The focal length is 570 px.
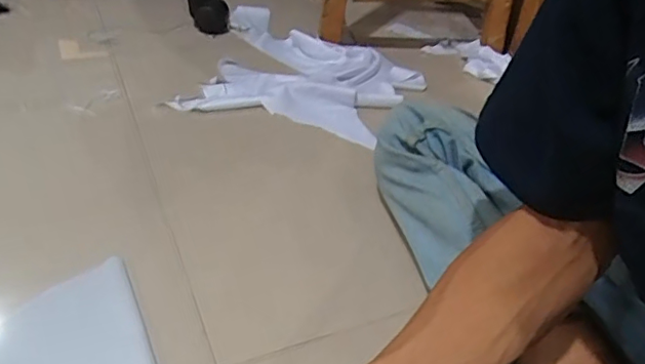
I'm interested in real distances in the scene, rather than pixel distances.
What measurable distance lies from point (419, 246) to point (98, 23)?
2.518 feet

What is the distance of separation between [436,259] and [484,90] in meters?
0.44

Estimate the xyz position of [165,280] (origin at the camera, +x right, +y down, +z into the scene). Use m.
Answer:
(-0.148, 0.093, 0.548)

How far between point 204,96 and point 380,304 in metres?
0.41

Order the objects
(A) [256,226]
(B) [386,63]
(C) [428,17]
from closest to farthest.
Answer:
1. (A) [256,226]
2. (B) [386,63]
3. (C) [428,17]

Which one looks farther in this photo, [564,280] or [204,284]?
[204,284]

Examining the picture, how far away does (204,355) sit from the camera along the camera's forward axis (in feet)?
1.62

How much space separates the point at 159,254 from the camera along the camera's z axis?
57.4 centimetres

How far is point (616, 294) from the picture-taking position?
1.499 feet

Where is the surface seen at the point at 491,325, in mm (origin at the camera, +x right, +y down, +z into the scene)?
(110, 93, 370)

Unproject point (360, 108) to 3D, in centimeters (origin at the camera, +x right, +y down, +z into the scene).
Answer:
(5.4, -10.6, 82.3)

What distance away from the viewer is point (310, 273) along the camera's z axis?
0.57 metres

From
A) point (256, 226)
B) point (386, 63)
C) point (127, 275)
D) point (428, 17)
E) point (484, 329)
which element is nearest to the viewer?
point (484, 329)

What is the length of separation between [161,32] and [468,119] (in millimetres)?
582

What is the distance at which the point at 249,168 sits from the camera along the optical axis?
2.346 ft

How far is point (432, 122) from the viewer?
0.60 m

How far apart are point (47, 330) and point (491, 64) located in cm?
75.4

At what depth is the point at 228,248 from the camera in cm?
60.1

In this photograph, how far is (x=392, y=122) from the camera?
24.79 inches

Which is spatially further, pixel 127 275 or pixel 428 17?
pixel 428 17

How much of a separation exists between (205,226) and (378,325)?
21.9 cm

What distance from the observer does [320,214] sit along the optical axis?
658 mm
